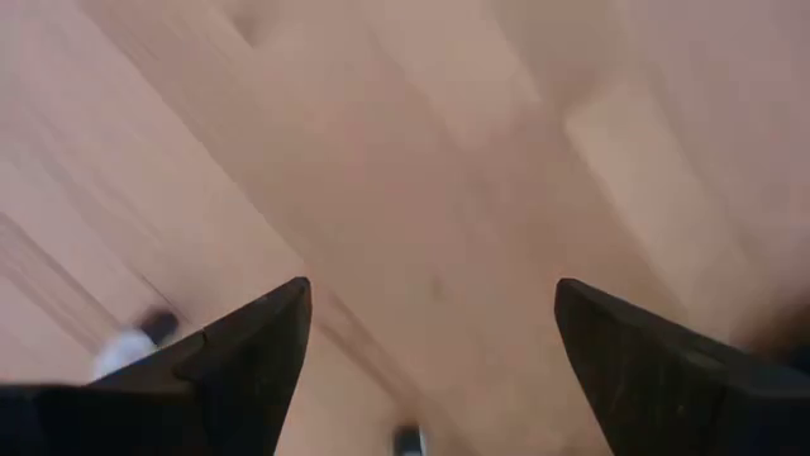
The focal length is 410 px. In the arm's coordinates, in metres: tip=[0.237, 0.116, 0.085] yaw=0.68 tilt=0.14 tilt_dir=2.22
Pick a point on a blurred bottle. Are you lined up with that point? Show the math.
Blurred bottle: pixel (127, 347)
Where the gripper would land: (425, 223)
Error right in the image ~ -0.155 m
Error up in the image ~ -0.066 m
Image right, in the arm's axes = (cos(yaw), sin(yaw)) = (cos(0.68), sin(0.68)) = (0.778, 0.629)
Image up, in the arm's axes = (-sin(yaw), cos(yaw)) = (-0.629, 0.778)
Move = error right * image right + error up * image up = -0.155 * (0.778, 0.629) + (-0.066) * (-0.629, 0.778) = (-0.079, -0.149) m
Target = tip + move = (0.237, 0.116) + (-0.079, -0.149) = (0.158, -0.033) m
Length of the move = sqrt((-0.079)**2 + (-0.149)**2) = 0.169 m
Lined up (within 0.02 m)? 0.169 >= 0.02, so no
